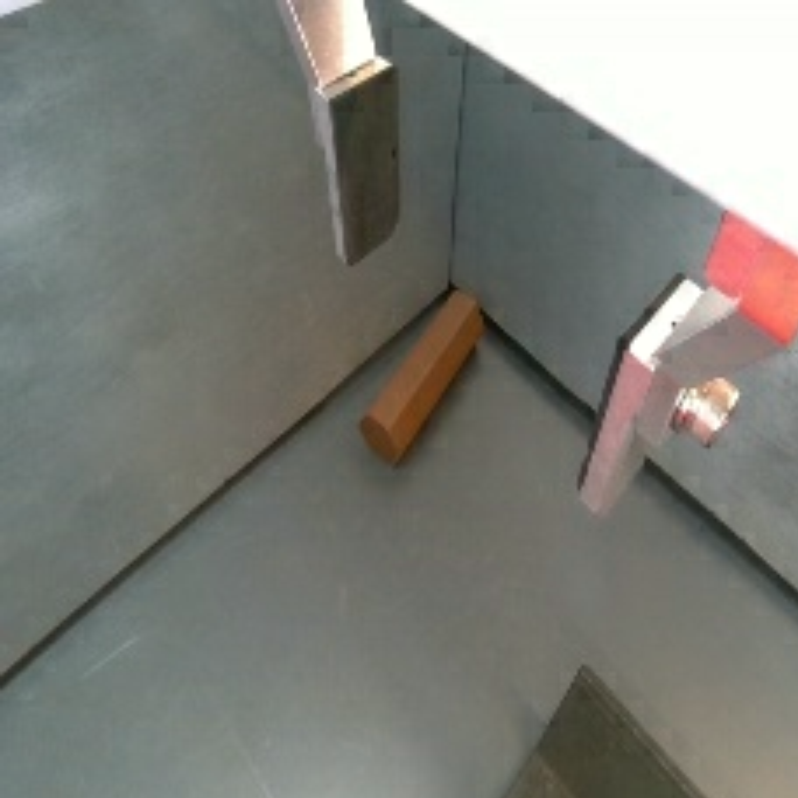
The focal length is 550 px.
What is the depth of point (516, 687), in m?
0.28
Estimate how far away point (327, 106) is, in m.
0.12
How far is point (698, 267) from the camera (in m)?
0.32
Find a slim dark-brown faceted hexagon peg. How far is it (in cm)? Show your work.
Pixel: (428, 376)
Endpoints: (403, 362), (447, 391)
Apparent size = sqrt((447 - 403)^2 + (391 - 362)^2) = 53 px
Real size ≈ 3.2 cm
Depth = focal length * real size / apparent size = 550 * 3.2 / 53 = 33.2 cm
